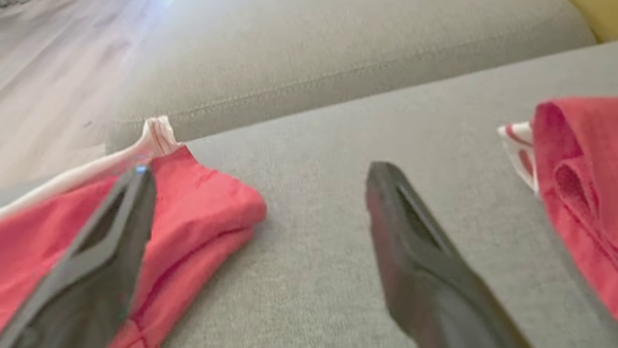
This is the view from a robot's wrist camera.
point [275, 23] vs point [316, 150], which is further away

Point [275, 23].

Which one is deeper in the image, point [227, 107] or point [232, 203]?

Point [227, 107].

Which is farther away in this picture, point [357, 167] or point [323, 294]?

Point [357, 167].

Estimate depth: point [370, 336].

About 22 cm.

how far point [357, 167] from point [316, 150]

About 4 cm.

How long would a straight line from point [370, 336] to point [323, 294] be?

About 3 cm.

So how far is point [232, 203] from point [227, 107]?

About 30 cm.

